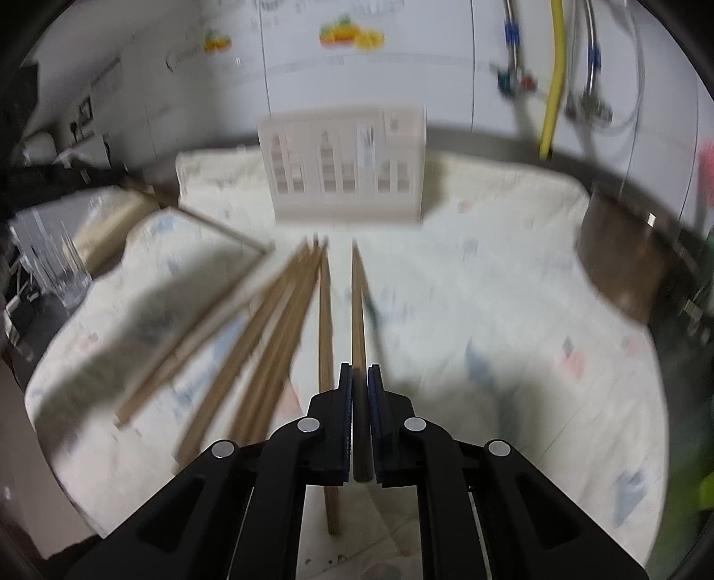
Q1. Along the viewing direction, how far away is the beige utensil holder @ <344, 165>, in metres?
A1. The camera is 0.276 metres from the beige utensil holder @ <344, 165>.

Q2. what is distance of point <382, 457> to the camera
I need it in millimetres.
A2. Around 66 millimetres.

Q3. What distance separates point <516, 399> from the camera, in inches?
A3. It's about 5.9 inches away.

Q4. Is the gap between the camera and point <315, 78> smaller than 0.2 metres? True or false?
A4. False.

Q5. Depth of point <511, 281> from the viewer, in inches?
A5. 9.4 inches, roughly.

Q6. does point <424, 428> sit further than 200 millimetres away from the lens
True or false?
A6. False.

